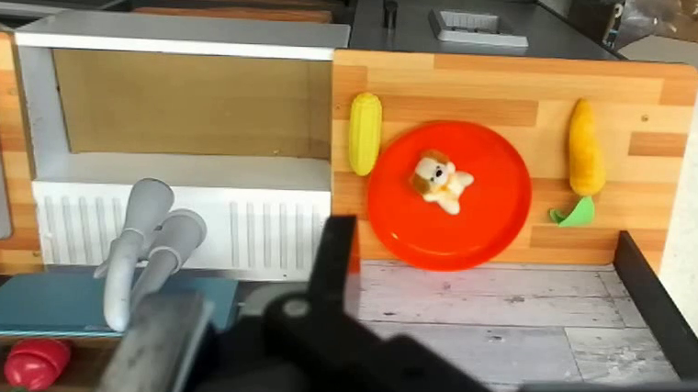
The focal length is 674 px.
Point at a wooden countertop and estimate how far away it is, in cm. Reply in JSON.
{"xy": [640, 98], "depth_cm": 71.0}
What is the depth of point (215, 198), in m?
0.743
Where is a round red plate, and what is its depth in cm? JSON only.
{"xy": [475, 236], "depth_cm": 73.8}
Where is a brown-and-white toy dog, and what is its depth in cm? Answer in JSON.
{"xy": [439, 178], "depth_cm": 68.7}
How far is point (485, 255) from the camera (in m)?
0.728
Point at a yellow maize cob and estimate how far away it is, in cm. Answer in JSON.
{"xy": [365, 133], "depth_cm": 67.0}
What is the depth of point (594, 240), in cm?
76.2
